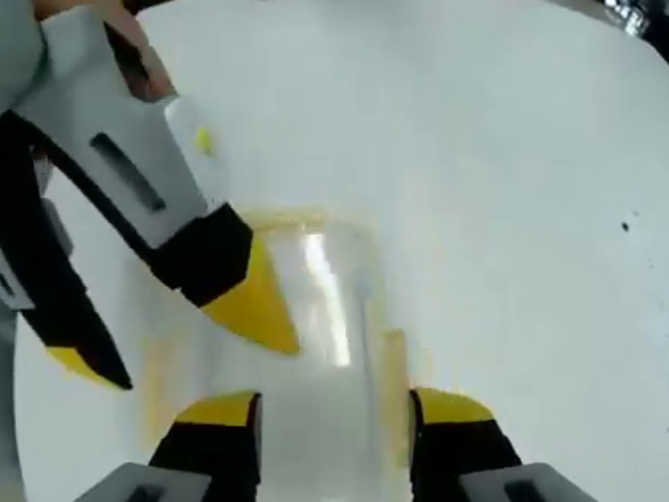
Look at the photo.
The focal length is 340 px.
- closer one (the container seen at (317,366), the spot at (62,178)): the container seen at (317,366)
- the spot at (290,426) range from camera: 7.4 in
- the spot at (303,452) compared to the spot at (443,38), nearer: the spot at (303,452)
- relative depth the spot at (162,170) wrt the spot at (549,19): -13.0 in
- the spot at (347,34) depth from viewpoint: 13.3 in
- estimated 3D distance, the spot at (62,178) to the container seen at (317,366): 12.6 in
